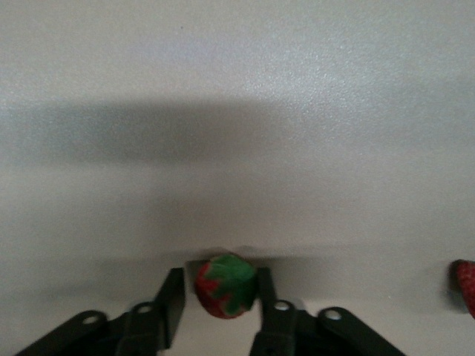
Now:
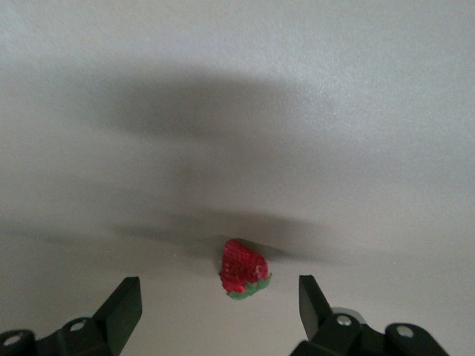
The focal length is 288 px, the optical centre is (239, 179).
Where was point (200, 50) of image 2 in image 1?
[411, 52]
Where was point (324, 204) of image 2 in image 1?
out of view
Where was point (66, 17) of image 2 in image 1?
[246, 50]
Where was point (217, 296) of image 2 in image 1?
[447, 338]
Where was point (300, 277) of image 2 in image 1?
on the gripper
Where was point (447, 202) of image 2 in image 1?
out of view
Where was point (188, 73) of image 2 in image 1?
[397, 82]
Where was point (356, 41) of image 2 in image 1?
out of view
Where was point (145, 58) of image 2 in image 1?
[344, 76]
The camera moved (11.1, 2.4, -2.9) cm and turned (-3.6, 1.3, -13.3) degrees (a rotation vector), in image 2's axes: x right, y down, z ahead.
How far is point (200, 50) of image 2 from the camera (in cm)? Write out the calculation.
Match in image 1: (411, 52)
Lens distortion: small
Corrected for the turn = (411, 52) rotated by (3.6, -1.3, 13.3) degrees = (433, 75)
Parallax in x = 433 - 200 = 233 px
Pixels from centre = 433 - 239 = 194 px
Depth = (focal length * move right - pixels from centre * move ahead) / parallax = (288 * 11.1 - 194 * (-2.9)) / 233 = (3196.8 - (-562.6)) / 233 = 3759.4 / 233 = 16.1 cm
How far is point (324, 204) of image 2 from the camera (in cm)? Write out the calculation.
Match in image 1: out of view, so can't triangulate
Depth: about 18.2 cm
